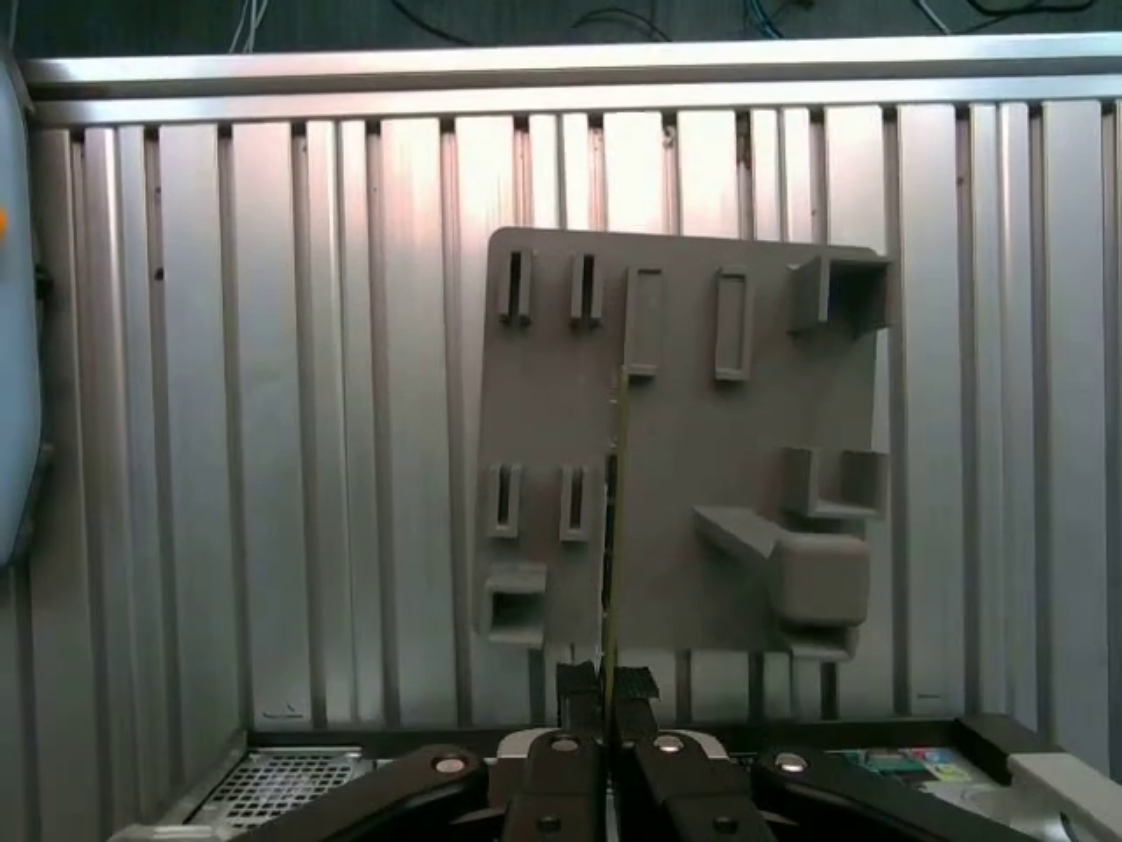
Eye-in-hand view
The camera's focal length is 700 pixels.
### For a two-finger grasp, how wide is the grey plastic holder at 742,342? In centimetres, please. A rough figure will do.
20 centimetres

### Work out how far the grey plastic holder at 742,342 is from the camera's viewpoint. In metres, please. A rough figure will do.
0.35 metres

